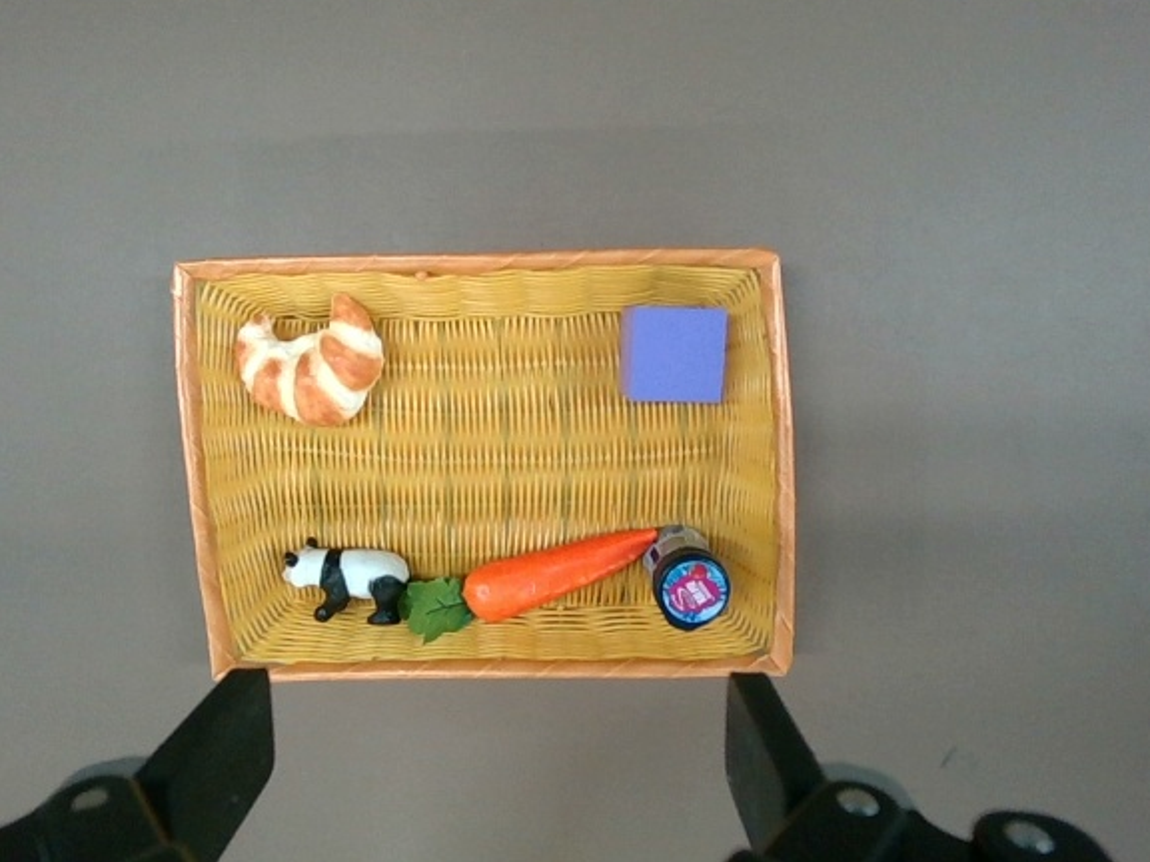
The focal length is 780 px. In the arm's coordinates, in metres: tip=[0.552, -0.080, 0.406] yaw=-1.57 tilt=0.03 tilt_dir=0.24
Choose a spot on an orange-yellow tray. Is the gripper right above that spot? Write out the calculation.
Orange-yellow tray: at (484, 264)
Where the gripper would land: (539, 480)
Error right in the picture ≈ -0.031 m
Error up in the picture ≈ 0.148 m
Picture right, in the arm's axes = (cos(yaw), sin(yaw)) = (cos(-1.57), sin(-1.57)) = (0.001, -1.000)
Picture up, in the arm's axes = (-sin(yaw), cos(yaw)) = (1.000, 0.001)
Move = error right × picture right + error up × picture up = -0.031 × (0.001, -1.000) + 0.148 × (1.000, 0.001) = (0.148, 0.031) m
New position = tip + move = (0.552, -0.080) + (0.148, 0.031) = (0.700, -0.049) m
Distance to move = √(0.148² + 0.031²) = 0.151 m
Lined up (within 0.02 m)? 0.151 ≥ 0.02, so no
